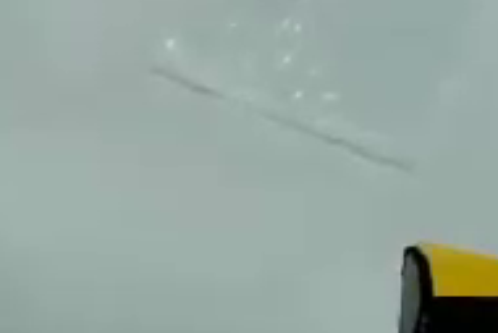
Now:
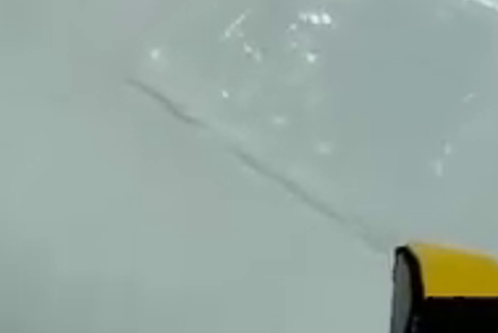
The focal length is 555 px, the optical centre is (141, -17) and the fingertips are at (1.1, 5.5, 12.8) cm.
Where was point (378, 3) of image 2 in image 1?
out of view
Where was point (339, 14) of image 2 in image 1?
out of view
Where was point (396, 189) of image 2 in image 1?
[403, 124]
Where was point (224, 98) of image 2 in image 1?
[234, 70]
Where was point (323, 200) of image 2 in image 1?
[339, 137]
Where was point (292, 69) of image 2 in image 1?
[291, 40]
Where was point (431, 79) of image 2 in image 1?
[418, 29]
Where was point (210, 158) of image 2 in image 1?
[231, 121]
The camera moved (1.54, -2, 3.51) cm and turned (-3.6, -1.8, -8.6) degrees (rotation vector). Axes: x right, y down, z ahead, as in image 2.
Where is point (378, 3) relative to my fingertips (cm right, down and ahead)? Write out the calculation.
Same point in image 1: out of view, so can't triangulate
Depth ≈ 34.4 cm
Right of the camera ≈ 15.7 cm
Down from the camera ≈ 1.3 cm
Offset = (right, down, depth) − fingertips = (15.7, 1.3, 34.4) − (1.1, 5.5, 12.8) = (14.6, -4.2, 21.6) cm
Between the fingers? no
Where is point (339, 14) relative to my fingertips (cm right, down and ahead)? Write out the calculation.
Same point in image 1: out of view, so can't triangulate
Depth ≈ 34.0 cm
Right of the camera ≈ 12.7 cm
Down from the camera ≈ 2.0 cm
Offset = (right, down, depth) − fingertips = (12.7, 2.0, 34.0) − (1.1, 5.5, 12.8) = (11.6, -3.5, 21.2) cm
Between the fingers? no
